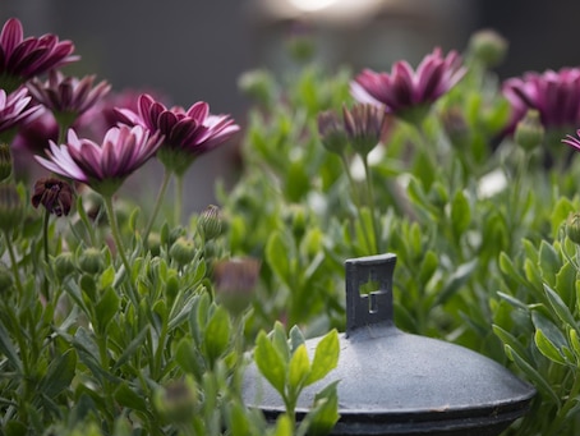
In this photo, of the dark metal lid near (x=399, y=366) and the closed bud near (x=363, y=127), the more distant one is the closed bud.
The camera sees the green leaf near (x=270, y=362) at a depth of 59.4 cm.
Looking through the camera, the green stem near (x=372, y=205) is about 75.4 cm away.
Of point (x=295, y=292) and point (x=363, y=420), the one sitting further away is point (x=295, y=292).
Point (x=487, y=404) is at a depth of 61.6 cm.
